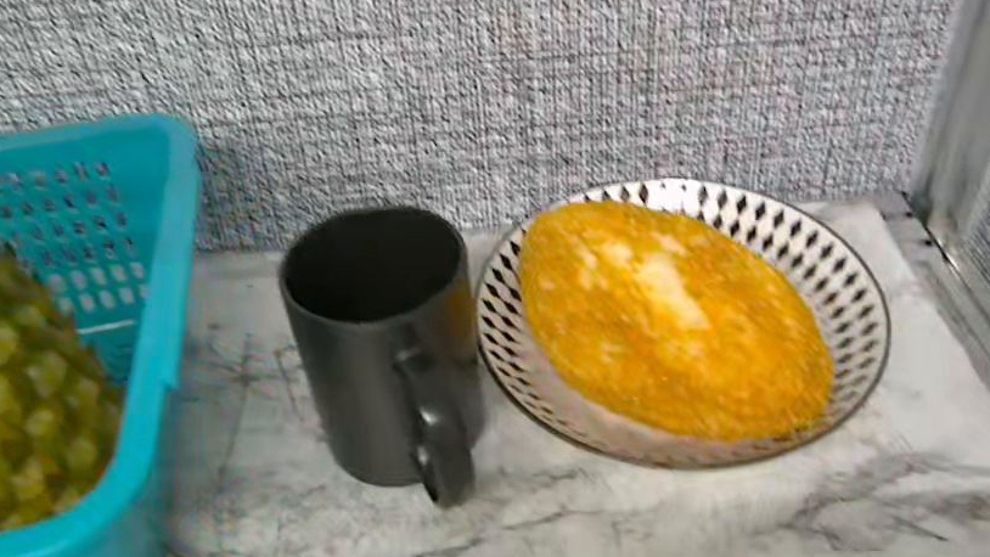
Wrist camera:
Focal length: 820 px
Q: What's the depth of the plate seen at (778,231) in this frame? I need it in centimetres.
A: About 47.5 centimetres from the camera.
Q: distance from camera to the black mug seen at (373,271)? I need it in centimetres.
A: About 39.2 centimetres from the camera.
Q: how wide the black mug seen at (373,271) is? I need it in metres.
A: 0.074 metres, roughly.
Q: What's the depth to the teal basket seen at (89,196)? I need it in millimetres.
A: The camera is 436 millimetres from the teal basket seen at (89,196).
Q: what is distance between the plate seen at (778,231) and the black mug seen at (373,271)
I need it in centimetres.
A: I get 23.5 centimetres.
